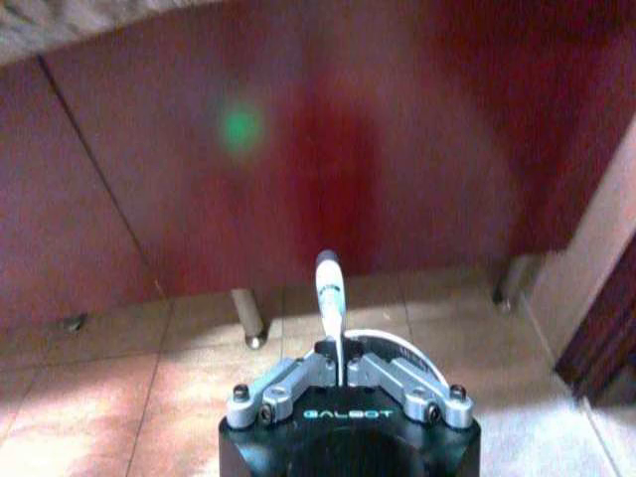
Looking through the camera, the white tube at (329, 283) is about 24.4 cm away.
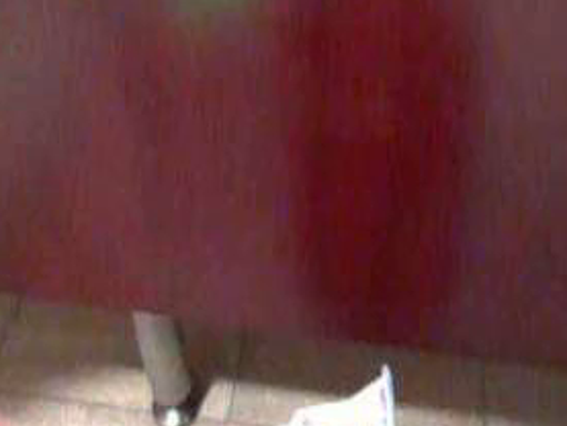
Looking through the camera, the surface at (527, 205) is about 46.8 cm away.
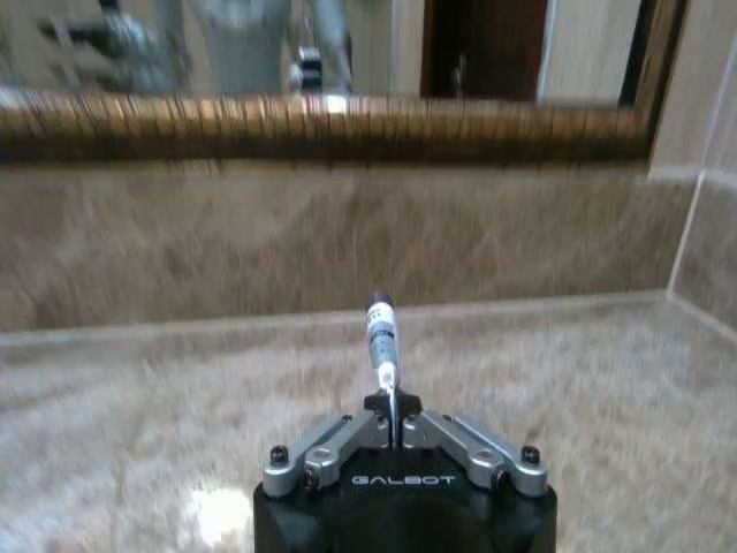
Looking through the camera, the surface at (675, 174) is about 44.5 cm away.
